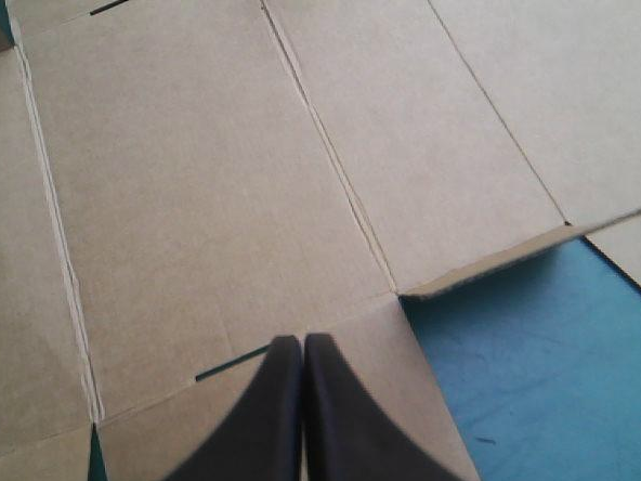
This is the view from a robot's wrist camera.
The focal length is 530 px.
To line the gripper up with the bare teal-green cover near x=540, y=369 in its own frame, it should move 123 millimeters right and 90 millimeters down.
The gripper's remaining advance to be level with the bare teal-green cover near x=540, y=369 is 130 millimeters.
